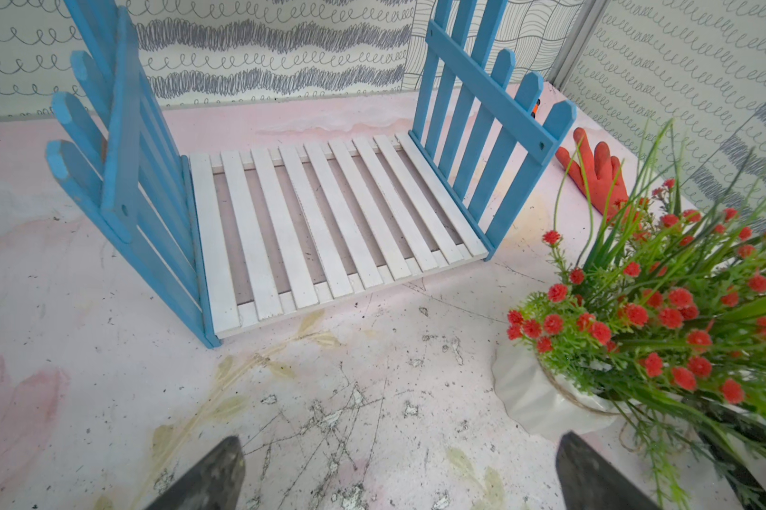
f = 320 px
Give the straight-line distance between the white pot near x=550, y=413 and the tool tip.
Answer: 18.2 cm
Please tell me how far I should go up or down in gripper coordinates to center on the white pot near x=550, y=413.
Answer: down 10.3 cm
